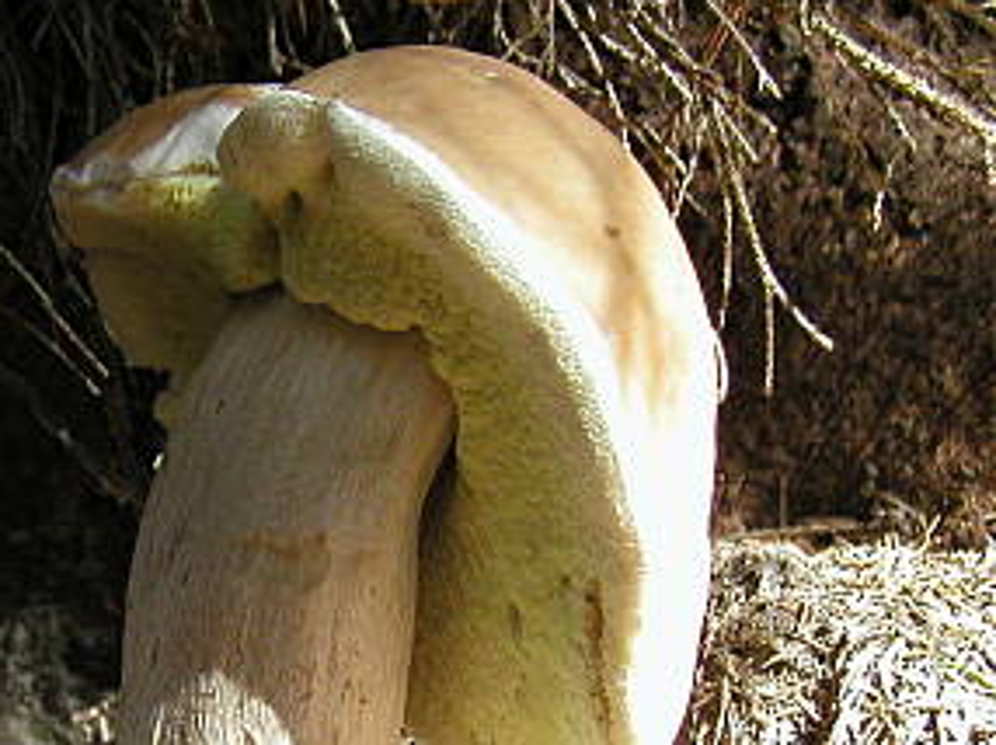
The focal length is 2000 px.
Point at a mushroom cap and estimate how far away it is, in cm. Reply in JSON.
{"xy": [513, 363], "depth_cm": 36.5}
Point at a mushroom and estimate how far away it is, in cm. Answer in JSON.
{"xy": [377, 541], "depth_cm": 40.1}
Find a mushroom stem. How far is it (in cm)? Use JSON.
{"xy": [269, 732], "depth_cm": 39.5}
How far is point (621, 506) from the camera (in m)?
0.363
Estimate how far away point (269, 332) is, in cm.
40.7
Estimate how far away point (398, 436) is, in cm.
39.5
